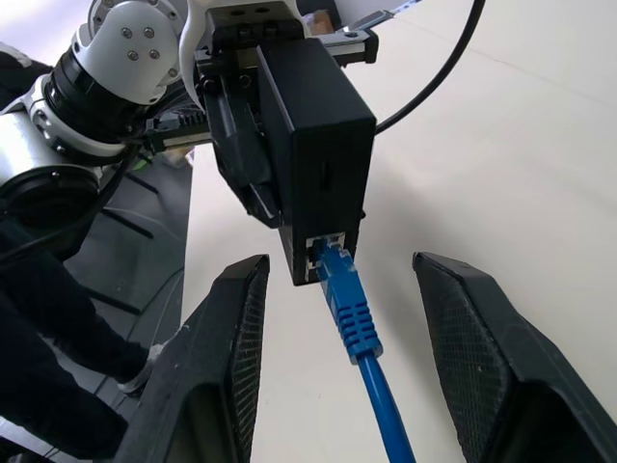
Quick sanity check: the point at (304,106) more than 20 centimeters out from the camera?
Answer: No
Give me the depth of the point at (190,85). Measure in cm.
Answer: 15.2 centimeters
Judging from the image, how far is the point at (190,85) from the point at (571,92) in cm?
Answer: 33.3 centimeters
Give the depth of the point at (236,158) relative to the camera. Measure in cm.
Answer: 11.9 centimeters
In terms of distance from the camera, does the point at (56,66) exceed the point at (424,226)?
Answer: No
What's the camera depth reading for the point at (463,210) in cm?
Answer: 28.3 centimeters
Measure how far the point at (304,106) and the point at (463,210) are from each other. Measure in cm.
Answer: 22.2 centimeters
